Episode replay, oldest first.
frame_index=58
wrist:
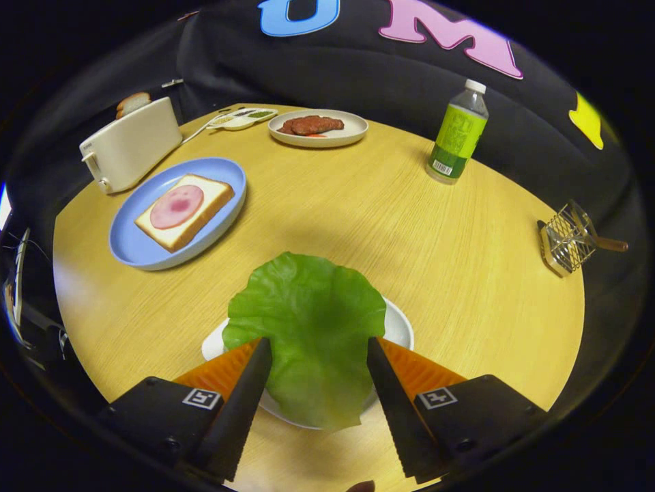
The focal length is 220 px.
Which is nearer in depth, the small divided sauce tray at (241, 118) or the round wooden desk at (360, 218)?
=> The round wooden desk.
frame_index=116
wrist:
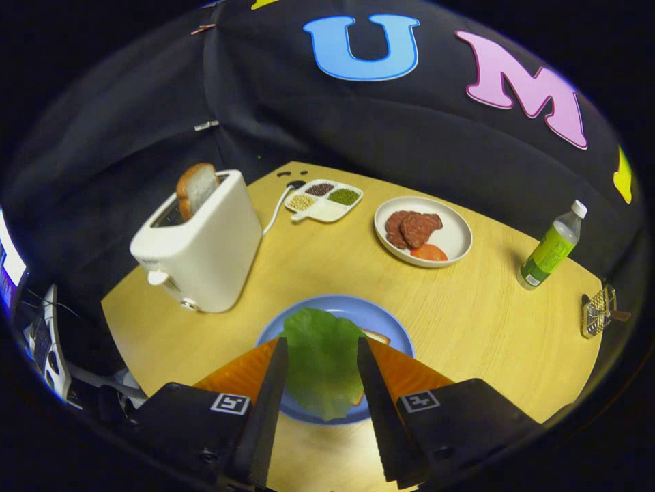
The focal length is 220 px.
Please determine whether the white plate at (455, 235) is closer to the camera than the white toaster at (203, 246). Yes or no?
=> No.
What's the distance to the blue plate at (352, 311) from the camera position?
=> 30.4 centimetres.
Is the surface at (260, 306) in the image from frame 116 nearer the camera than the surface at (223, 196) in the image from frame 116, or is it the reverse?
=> The surface at (223, 196) in the image from frame 116.
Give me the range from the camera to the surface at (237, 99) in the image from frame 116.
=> 65.9 centimetres.
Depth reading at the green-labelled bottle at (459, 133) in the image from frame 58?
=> 24.0 centimetres.
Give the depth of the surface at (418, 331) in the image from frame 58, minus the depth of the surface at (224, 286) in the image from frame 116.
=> -12.8 centimetres.
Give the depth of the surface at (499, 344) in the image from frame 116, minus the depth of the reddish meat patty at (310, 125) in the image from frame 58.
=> -15.2 centimetres.
